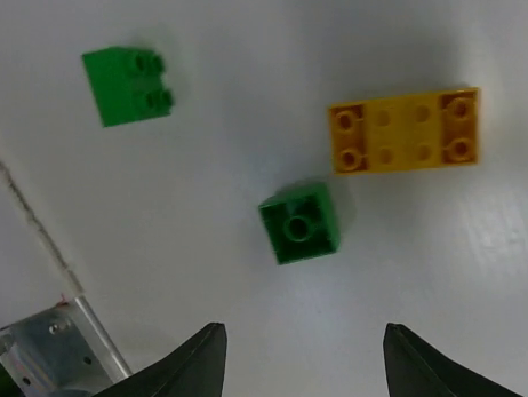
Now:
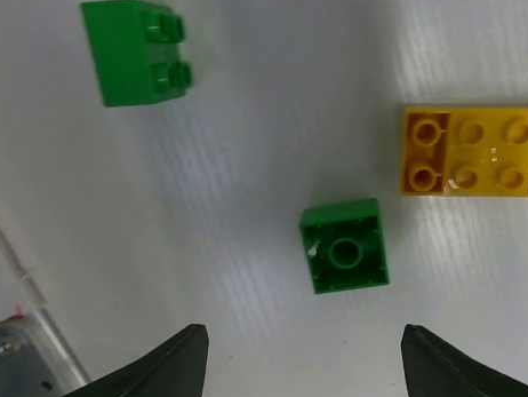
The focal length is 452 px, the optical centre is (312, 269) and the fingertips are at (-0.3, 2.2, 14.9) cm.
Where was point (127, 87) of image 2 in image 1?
[117, 111]
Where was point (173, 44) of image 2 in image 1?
[154, 75]
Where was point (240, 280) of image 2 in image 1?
[223, 259]
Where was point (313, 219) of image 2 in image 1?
[269, 202]
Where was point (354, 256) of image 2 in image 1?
[305, 231]
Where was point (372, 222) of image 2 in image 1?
[314, 200]
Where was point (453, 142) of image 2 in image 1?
[370, 127]
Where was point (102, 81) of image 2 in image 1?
[101, 108]
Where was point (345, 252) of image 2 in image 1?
[297, 228]
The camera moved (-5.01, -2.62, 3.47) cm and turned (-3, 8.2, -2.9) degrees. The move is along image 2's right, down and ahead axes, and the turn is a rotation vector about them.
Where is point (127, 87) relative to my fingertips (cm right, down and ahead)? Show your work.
Match in image 1: (117, 111)
Lens distortion: small
Corrected for the turn = (117, 111) rotated by (3, -8.2, 2.9) degrees = (39, 58)
Parallax in x = 39 − 127 = -88 px
Pixels from centre = 39 − 312 = -273 px
Depth = (focal length × move right − pixels from centre × move ahead) / parallax = (452 × (-5.01) − (-273) × 3.47) / (-88) = (-2264.52 − (-947.31)) / (-88) = -1317.21 / (-88) = 15.0 cm
Right of the camera = (x − centre x) × depth / focal length = (127 − 312) × 15.0 / 452 = -6.1 cm
Down from the camera = (y − centre y) × depth / focal length = (87 − 269) × 15.0 / 452 = -6.0 cm
From the fingertips = (right, down, depth) − fingertips = (-6.1, -6.0, 15.0) − (-0.3, 2.2, 14.9) = (-5.8, -8.2, 0.1) cm
Is that point where the fingertips would close? no
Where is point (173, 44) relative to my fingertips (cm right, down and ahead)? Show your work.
Match in image 1: (154, 75)
Lens distortion: small
Corrected for the turn = (154, 75) rotated by (3, -8.2, 2.9) degrees = (84, 23)
Parallax in x = 84 − 173 = -89 px
Pixels from centre = 84 − 312 = -228 px
Depth = (focal length × move right − pixels from centre × move ahead) / parallax = (452 × (-5.01) − (-228) × 3.47) / (-89) = (-2264.52 − (-791.16)) / (-89) = -1473.36 / (-89) = 16.6 cm
Right of the camera ≈ -5.2 cm
Down from the camera ≈ -8.4 cm
From the fingertips = (right, down, depth) − fingertips = (-5.2, -8.4, 16.6) − (-0.3, 2.2, 14.9) = (-4.9, -10.6, 1.7) cm
Is that point where the fingertips would close? no
